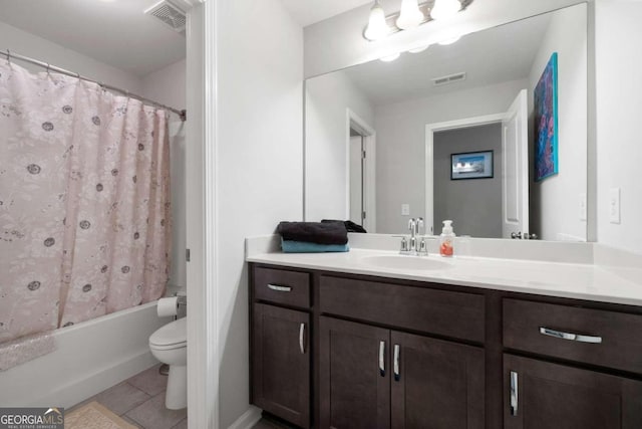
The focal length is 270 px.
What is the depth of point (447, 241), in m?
1.435
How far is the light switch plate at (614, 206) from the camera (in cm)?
98.3
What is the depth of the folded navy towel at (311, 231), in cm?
149.7
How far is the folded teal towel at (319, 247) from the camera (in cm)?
149.5
